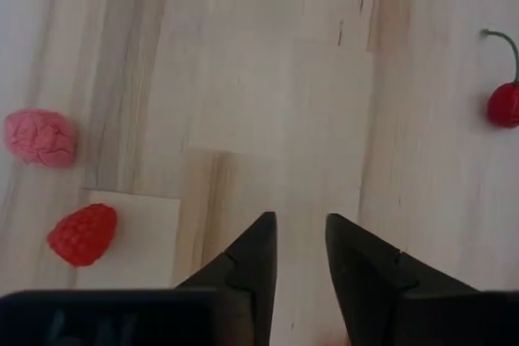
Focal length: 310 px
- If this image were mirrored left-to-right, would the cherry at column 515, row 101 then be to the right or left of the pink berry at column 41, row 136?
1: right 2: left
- 2
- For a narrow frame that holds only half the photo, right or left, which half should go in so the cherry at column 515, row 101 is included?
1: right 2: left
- 1
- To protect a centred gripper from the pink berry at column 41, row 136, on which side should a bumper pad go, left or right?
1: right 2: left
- 2
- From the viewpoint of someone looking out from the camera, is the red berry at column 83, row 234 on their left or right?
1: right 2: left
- 2
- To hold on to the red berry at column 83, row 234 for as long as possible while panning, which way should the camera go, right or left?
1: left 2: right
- 1
